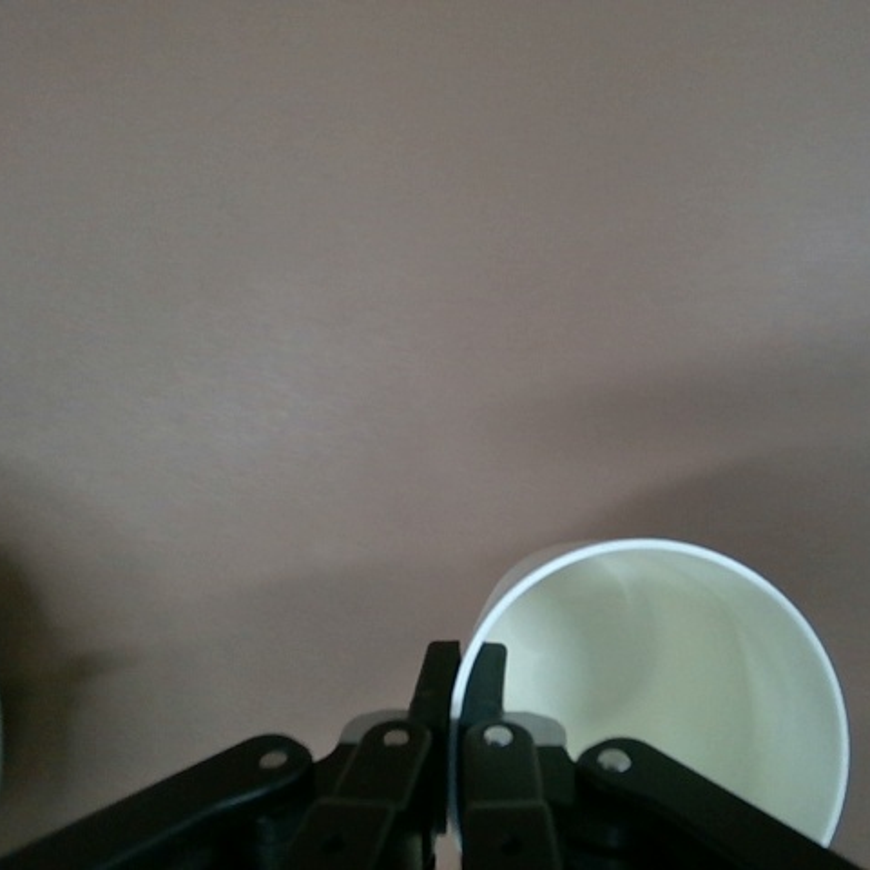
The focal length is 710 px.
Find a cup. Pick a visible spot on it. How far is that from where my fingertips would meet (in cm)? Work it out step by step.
Where the fingertips would meet: pixel (463, 708), depth ≈ 16.4 cm
Cup: pixel (653, 642), depth ≈ 20.6 cm
Ahead = object depth − fingertip depth = 20.6 − 16.4 = 4.2 cm
Right of the fingertips ≈ 5.3 cm
Down from the fingertips ≈ -0.4 cm
Distance = √(ahead² + right² + down²) = √(4.2² + 5.3² + (-0.4)²) = 6.8 cm
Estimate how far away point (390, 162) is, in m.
0.32
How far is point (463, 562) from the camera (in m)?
0.33
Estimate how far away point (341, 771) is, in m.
0.12
